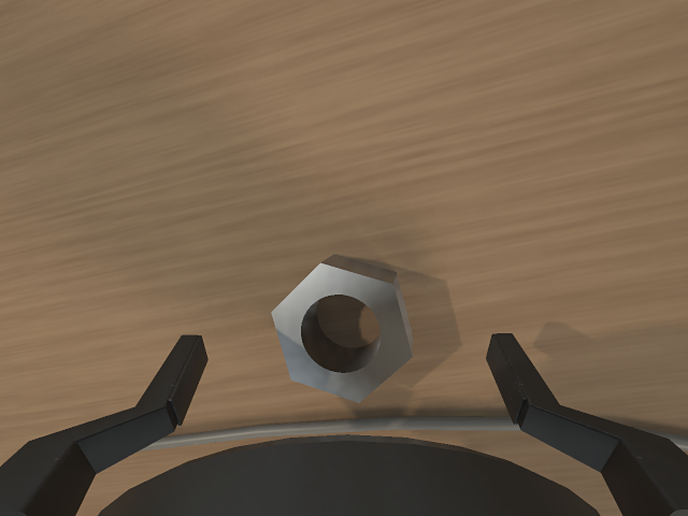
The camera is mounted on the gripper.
how far is point (677, 20) in front of gripper along the direction its pointing
I need it in m. A rough figure will do. Reply in plain English. -> I'd say 0.05 metres.
Break down the path from the hand to the nut into its three gripper-frame parts. I need it in m. A rough figure will do. Reply in plain English. -> About 0.01 metres left, 0.02 metres down and 0.01 metres forward.
Point (687, 218): nearer than 0.3 metres to the end effector's fingertips? -> Yes.
Point (600, 346): nearer than 0.066 metres to the end effector's fingertips? -> No.
